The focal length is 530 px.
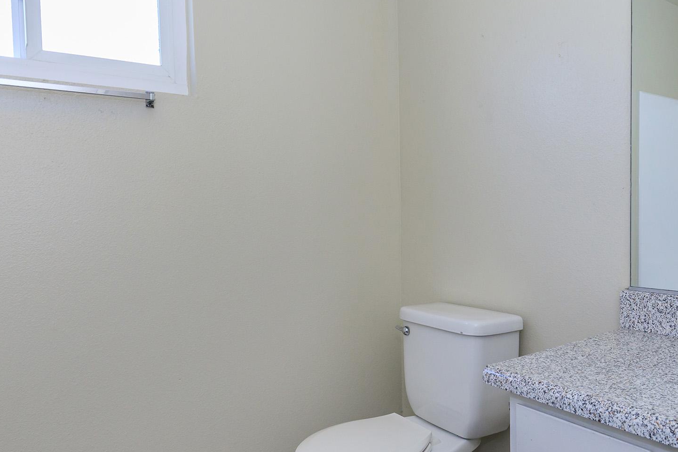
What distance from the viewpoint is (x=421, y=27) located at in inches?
80.8

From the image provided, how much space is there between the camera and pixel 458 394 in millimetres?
1598

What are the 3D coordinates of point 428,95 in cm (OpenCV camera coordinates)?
(35, -50, 202)

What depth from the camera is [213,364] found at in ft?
5.88

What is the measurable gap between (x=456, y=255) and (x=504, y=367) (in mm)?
878

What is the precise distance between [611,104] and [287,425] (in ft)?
4.95

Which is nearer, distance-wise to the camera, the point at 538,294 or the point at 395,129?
the point at 538,294

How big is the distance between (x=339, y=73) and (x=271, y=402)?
125 centimetres

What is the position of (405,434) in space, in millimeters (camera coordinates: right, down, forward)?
(203, 626, 1574)

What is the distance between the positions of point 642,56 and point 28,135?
65.4 inches

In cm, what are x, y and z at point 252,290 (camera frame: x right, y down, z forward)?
(-29, 22, 186)

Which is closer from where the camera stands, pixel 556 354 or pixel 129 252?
pixel 556 354

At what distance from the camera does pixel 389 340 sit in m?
2.18

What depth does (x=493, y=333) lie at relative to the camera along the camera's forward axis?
1.57 m

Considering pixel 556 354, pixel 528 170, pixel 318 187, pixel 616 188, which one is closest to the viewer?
pixel 556 354

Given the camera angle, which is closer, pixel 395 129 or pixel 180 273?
pixel 180 273

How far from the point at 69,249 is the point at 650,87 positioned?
5.41 ft

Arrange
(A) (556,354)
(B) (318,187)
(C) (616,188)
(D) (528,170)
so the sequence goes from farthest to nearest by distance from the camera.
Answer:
1. (B) (318,187)
2. (D) (528,170)
3. (C) (616,188)
4. (A) (556,354)

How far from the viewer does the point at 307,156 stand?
1.97m

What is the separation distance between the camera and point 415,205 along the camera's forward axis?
2115 mm

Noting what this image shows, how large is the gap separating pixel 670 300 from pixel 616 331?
0.16 metres

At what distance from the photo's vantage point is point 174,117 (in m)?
1.73

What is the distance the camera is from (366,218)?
212cm
